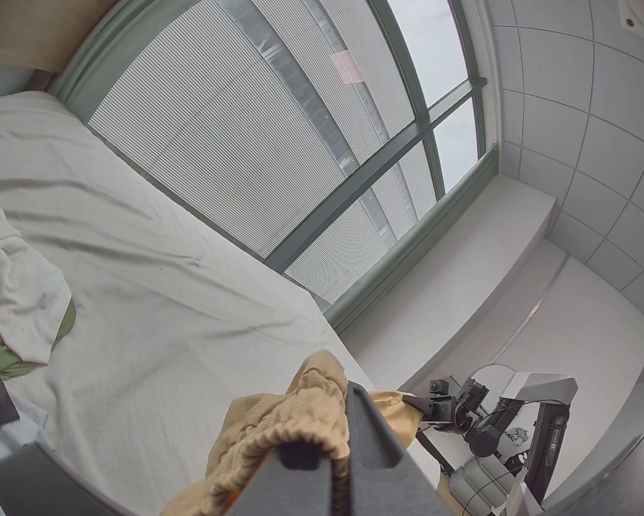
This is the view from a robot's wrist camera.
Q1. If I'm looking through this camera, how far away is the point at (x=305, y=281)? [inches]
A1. It's roughly 67.6 inches from the lens.

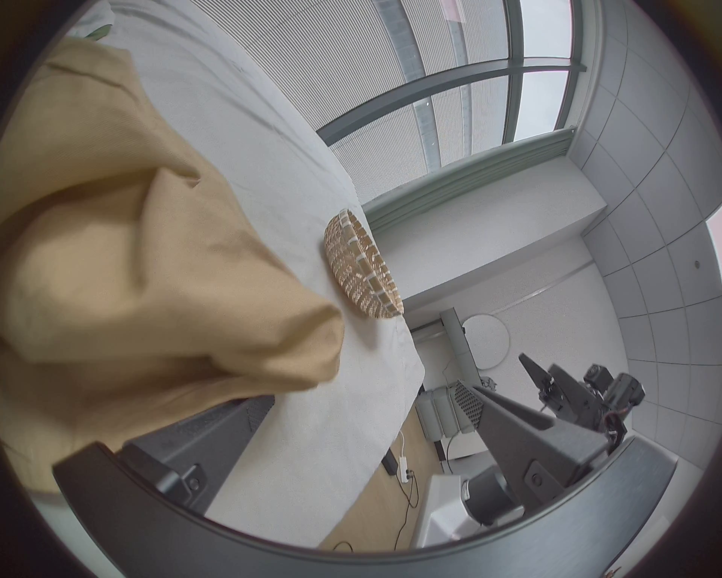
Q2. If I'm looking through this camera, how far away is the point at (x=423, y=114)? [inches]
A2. It's roughly 40.5 inches from the lens.

